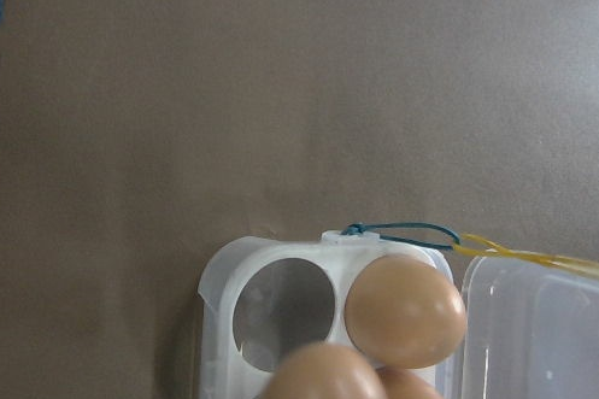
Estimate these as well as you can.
[request] the egg at (404, 311) broader than 5.8 cm
(1) No
(2) Yes
[reply] (1) No
[request] Guess how far the egg at (404, 311) is from the lens.
(1) 32.0 cm
(2) 13.4 cm
(3) 49.4 cm
(4) 20.7 cm
[reply] (4) 20.7 cm
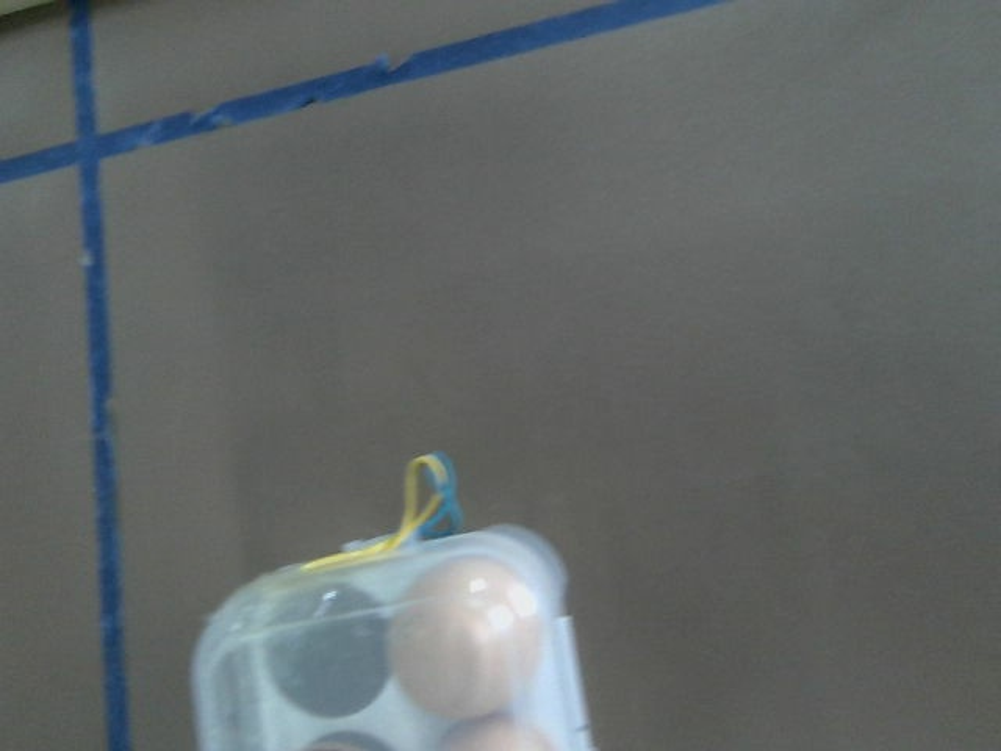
[request] Guess how far the egg at (466, 626) is from the lens.
(1) 9.9 cm
(2) 19.2 cm
(3) 37.2 cm
(4) 72.2 cm
[reply] (2) 19.2 cm
